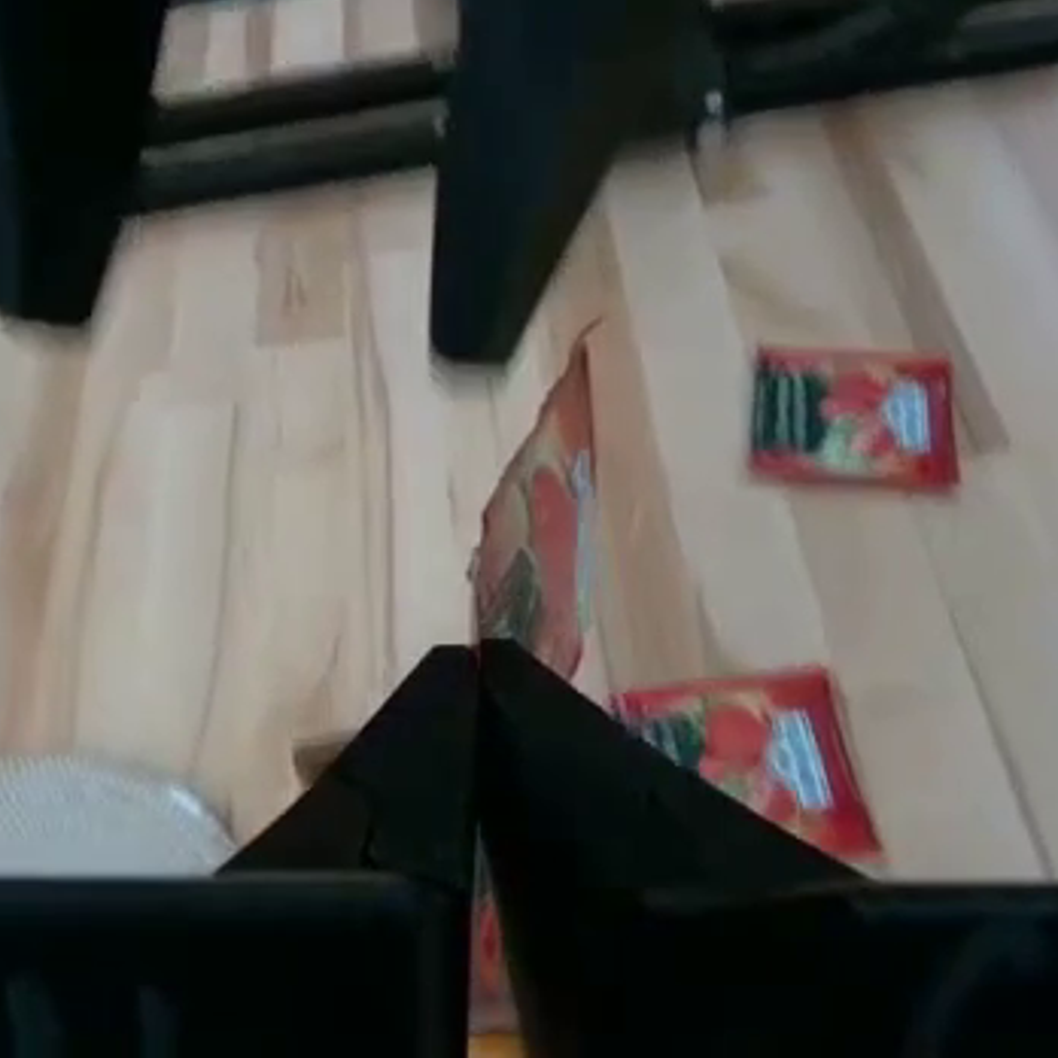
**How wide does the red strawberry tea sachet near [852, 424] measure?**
That'd be about 7.5 centimetres.

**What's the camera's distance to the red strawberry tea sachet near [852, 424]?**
Depth: 39.0 centimetres.

